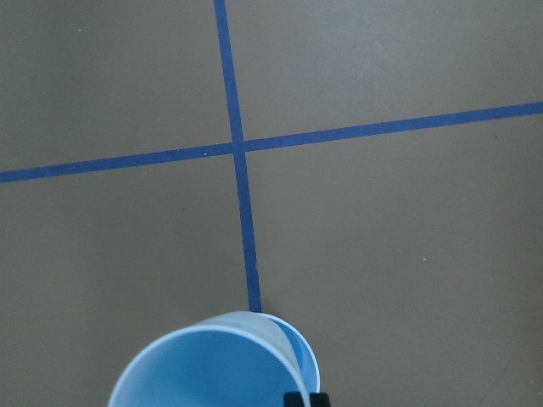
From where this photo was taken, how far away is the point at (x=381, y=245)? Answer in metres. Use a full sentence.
The z-distance from the camera to the point at (x=381, y=245) is 0.321 metres.
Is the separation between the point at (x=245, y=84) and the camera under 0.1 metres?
no
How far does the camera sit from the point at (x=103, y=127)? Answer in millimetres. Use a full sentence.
From the viewpoint of this photo, the point at (x=103, y=127) is 342 millimetres away.
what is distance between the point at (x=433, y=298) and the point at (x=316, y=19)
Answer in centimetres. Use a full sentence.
Measured point to point, the point at (x=433, y=298) and the point at (x=316, y=19) are 26.0 centimetres apart.
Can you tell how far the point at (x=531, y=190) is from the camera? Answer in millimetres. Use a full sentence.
The point at (x=531, y=190) sits 324 millimetres from the camera.
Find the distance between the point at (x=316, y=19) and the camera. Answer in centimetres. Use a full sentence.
The distance from the camera to the point at (x=316, y=19) is 35.0 centimetres.
